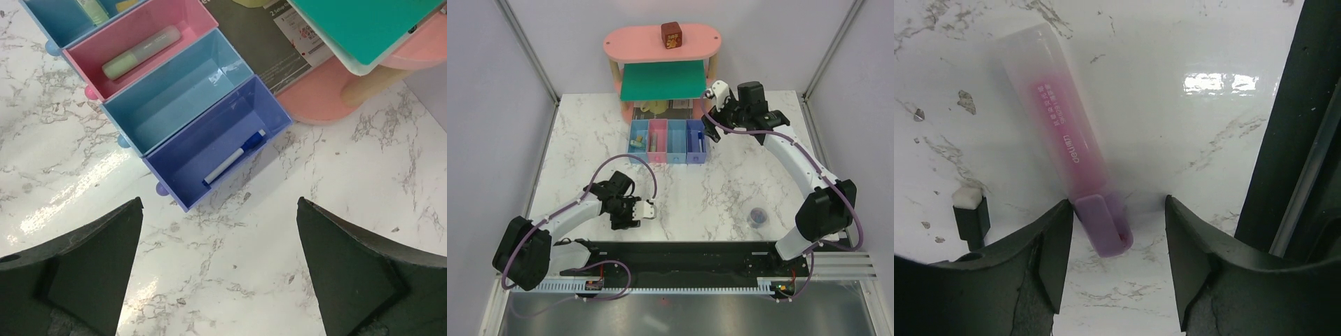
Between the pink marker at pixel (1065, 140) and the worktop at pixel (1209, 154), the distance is 70mm.
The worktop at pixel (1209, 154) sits 136mm from the camera.
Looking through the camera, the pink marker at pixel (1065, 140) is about 119mm away.
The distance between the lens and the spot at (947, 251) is 171mm.
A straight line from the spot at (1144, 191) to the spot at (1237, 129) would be 55mm long.
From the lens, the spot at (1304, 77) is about 117mm away.
